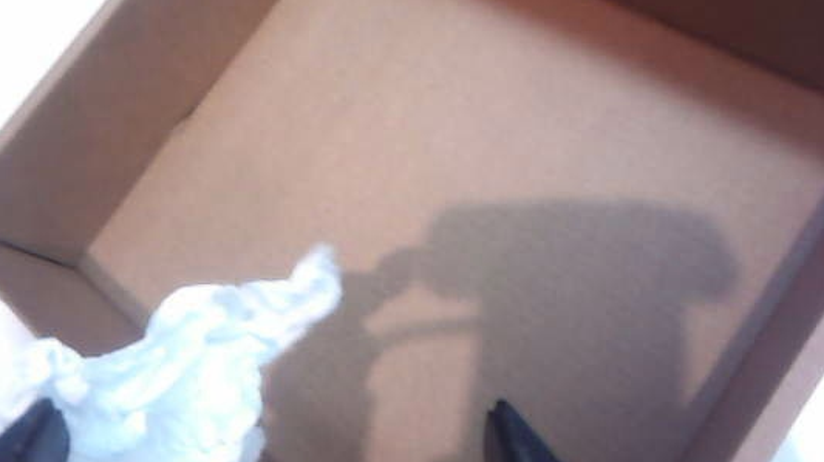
Fingertips to the box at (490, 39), what's the distance? Give it in cm. -> 17.1
